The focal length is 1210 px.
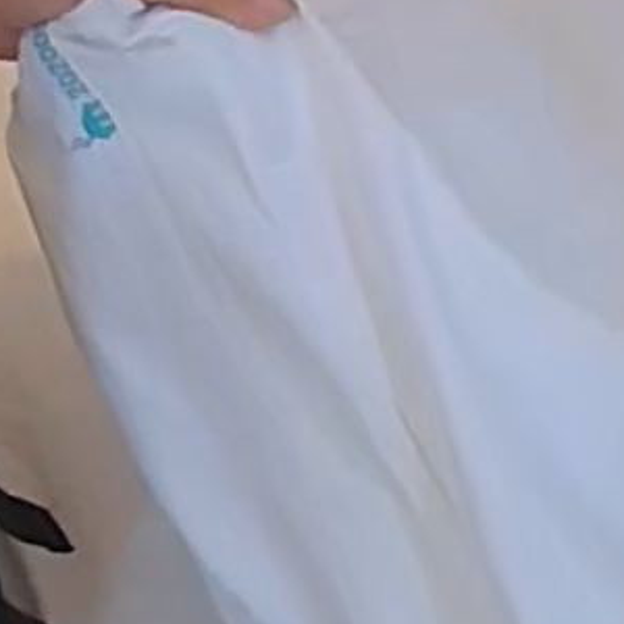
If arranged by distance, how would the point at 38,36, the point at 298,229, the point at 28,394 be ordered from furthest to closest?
the point at 28,394 → the point at 298,229 → the point at 38,36

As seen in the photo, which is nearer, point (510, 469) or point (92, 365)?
point (92, 365)

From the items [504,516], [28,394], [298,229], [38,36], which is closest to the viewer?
[38,36]

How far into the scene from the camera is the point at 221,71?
0.404 metres

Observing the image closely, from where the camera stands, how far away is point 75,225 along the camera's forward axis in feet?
1.402

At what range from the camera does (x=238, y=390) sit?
17.90 inches

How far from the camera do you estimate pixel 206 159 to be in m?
0.414

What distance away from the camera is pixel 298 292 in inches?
17.18

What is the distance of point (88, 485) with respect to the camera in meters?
0.774

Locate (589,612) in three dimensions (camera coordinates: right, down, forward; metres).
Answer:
(0.122, 0.133, 0.535)

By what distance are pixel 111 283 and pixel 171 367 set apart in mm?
39

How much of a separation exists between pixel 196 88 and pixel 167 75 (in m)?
0.011

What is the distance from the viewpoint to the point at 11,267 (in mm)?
819

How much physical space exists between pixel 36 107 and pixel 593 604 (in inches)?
12.70

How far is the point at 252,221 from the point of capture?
1.396 feet

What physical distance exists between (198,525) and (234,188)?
15.1 centimetres

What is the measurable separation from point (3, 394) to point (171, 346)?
1.247 feet

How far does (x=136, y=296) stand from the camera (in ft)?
1.438

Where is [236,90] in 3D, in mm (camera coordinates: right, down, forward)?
(-26, -75, 410)

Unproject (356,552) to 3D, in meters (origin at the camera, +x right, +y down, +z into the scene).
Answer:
(0.018, 0.099, 0.495)

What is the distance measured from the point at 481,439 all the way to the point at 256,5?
0.767 ft

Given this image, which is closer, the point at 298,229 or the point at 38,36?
the point at 38,36

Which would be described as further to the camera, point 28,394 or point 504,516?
point 28,394
